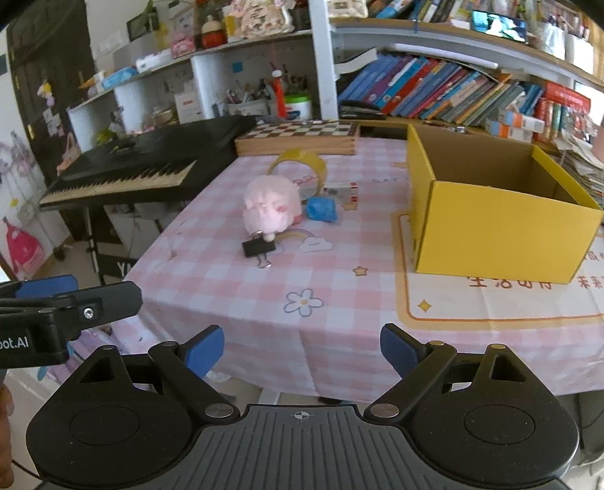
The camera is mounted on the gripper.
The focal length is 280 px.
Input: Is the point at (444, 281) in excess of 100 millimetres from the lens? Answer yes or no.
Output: yes
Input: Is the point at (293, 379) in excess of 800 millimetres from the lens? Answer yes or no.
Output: no
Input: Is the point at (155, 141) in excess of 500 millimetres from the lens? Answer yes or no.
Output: yes
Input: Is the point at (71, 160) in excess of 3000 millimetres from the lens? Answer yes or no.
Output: no
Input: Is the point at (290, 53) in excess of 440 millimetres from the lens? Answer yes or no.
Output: yes
